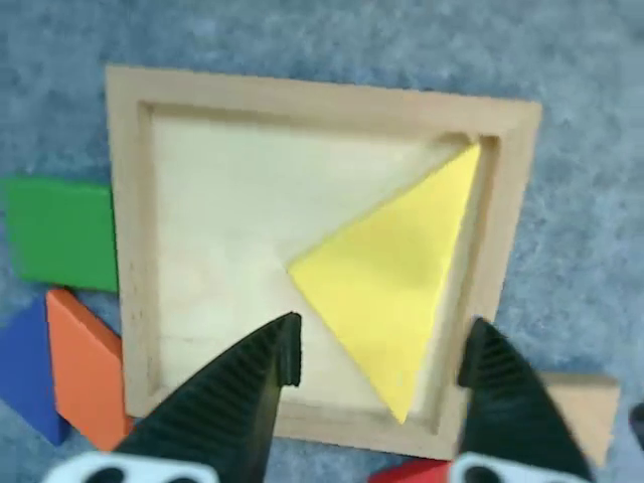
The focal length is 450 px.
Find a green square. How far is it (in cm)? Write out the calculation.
Location: (59, 233)
Edges: (7, 234), (115, 234)
Apparent span = 115 - 7 = 108 px
Actual span: about 3.5 cm
Distance = focal length * actual span / apparent span = 450 * 3.5 / 108 = 14.6 cm
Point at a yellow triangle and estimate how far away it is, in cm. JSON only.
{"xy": [404, 272], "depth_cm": 14.0}
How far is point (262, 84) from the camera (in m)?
0.13
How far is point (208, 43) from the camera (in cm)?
13.1
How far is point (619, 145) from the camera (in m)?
0.13
